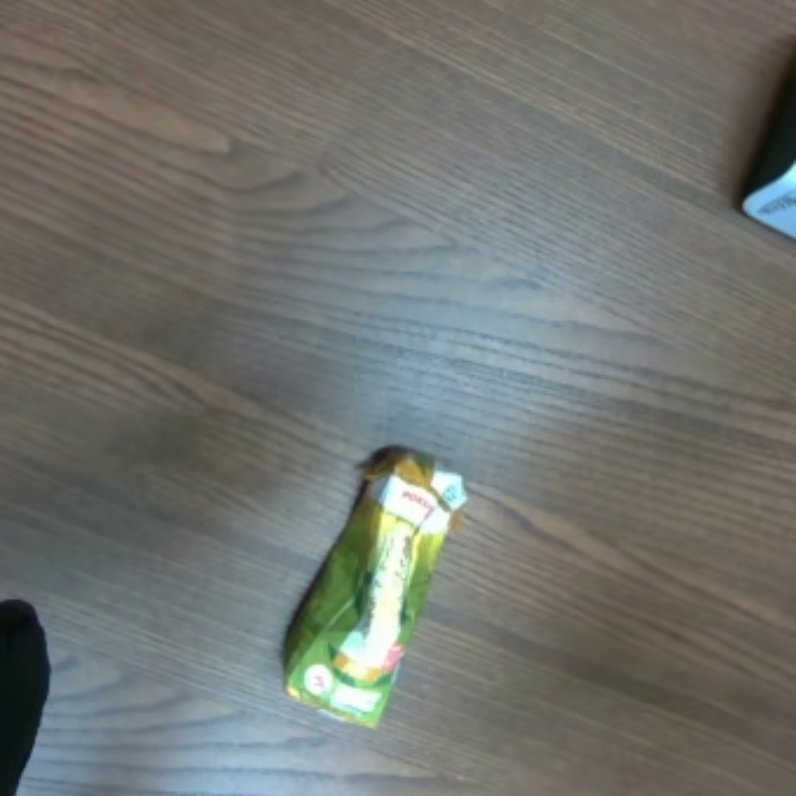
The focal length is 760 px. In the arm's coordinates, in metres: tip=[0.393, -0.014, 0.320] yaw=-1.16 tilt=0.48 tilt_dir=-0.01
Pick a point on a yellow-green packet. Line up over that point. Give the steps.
Yellow-green packet: at (368, 595)
Spot straight below the gripper: (305, 428)
Offset right in the image ~ 0.029 m
Offset up in the image ~ -0.080 m
Image right, in the arm's axes = (cos(yaw), sin(yaw)) = (cos(-1.16), sin(-1.16)) = (0.399, -0.917)
Image up, in the arm's axes = (-sin(yaw), cos(yaw)) = (0.917, 0.399)
Move = offset right * image right + offset up * image up = 0.029 * (0.399, -0.917) + (-0.080) * (0.917, 0.399) = (-0.062, -0.059) m
Goal = tip + move = (0.393, -0.014) + (-0.062, -0.059) = (0.331, -0.073) m
Distance to move = sqrt((-0.062)**2 + (-0.059)**2) = 0.086 m
Lined up before the move (within 0.02 m)? 0.086 >= 0.02, so no
